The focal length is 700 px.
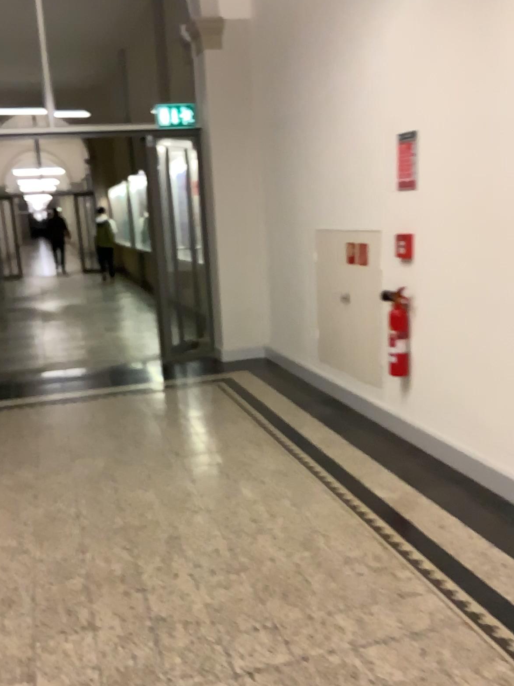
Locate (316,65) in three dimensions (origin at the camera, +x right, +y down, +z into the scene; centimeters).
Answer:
(40, -189, 488)

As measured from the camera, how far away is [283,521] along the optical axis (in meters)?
3.20

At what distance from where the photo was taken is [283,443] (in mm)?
4331

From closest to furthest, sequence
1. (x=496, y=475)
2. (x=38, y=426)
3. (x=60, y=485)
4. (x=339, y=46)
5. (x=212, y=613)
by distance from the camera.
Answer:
1. (x=212, y=613)
2. (x=496, y=475)
3. (x=60, y=485)
4. (x=339, y=46)
5. (x=38, y=426)

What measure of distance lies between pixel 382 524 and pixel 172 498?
3.49 feet

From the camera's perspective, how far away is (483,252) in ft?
10.9

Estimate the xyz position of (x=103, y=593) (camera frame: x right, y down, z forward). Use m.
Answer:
(-0.59, 0.96, 2.65)

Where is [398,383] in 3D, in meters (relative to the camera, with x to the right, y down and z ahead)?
(0.84, 0.24, 4.18)

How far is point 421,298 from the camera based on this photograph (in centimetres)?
391

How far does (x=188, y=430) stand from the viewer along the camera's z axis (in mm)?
4690

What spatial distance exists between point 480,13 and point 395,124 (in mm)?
869

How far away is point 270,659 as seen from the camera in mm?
2203

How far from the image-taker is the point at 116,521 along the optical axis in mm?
3277

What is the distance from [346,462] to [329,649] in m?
1.74

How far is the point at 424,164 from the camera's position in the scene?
12.3ft

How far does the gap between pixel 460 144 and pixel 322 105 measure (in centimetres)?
164

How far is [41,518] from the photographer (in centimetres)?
334

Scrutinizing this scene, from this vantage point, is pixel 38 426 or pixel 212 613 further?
pixel 38 426

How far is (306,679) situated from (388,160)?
2.96 m

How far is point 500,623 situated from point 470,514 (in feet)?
2.70

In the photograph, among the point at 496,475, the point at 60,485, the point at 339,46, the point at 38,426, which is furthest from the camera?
the point at 38,426

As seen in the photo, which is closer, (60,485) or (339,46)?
(60,485)

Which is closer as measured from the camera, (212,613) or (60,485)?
(212,613)
